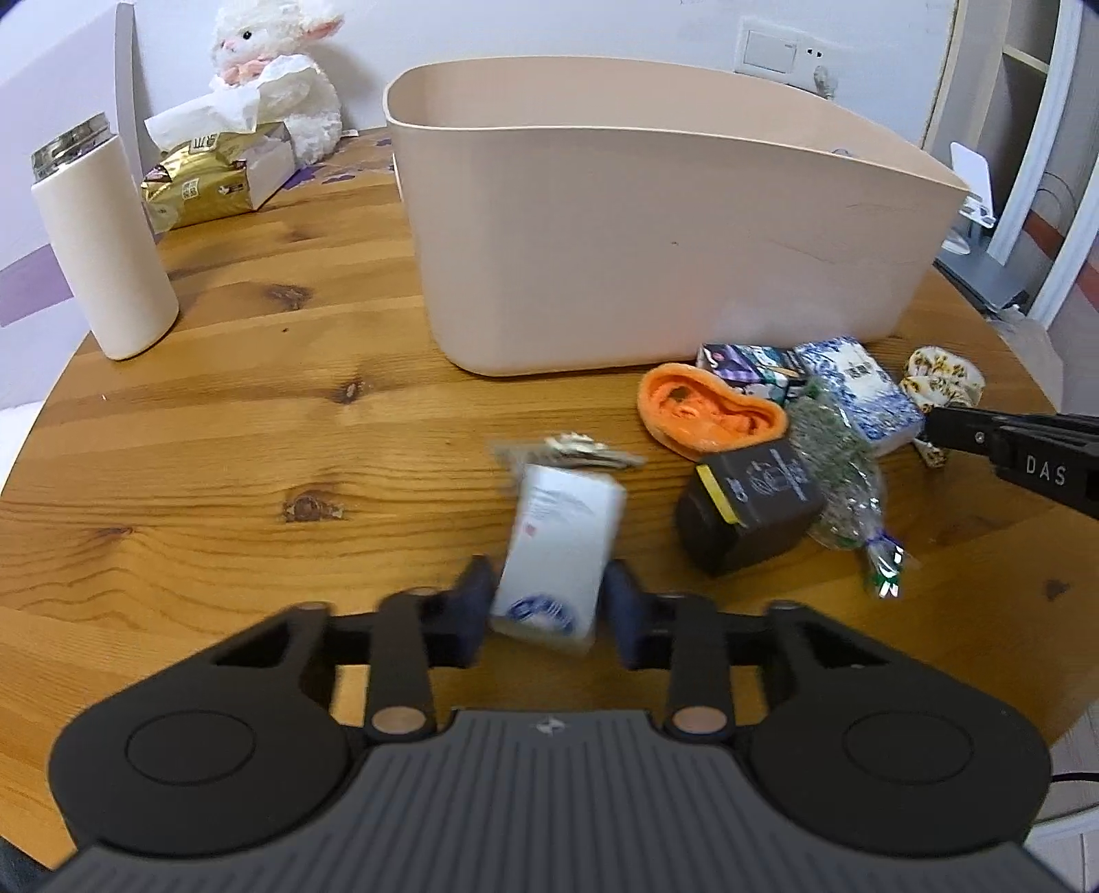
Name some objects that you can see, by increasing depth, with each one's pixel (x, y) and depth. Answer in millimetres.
black box: [740, 507], 156 mm
beige plastic bin: [564, 213], 159 mm
clear plastic wrapper: [841, 462], 178 mm
orange fabric scrunchie: [689, 410], 202 mm
blue and white box: [874, 404], 204 mm
dark patterned small box: [776, 375], 210 mm
gold tissue pack: [212, 176], 341 mm

